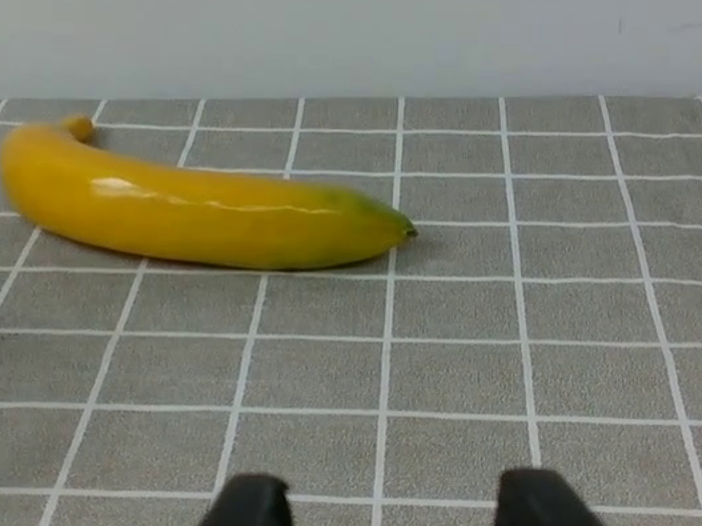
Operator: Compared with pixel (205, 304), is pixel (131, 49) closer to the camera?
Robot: No.
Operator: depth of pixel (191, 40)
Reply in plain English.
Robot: Roughly 56.2 centimeters from the viewpoint.
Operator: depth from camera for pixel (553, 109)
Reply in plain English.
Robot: Close to 55.1 centimeters.
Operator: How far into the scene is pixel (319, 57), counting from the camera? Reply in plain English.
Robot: The depth is 56.4 centimeters.
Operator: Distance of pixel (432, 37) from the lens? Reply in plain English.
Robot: About 55.6 centimeters from the camera.
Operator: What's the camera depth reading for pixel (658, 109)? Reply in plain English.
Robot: Roughly 54.7 centimeters from the viewpoint.
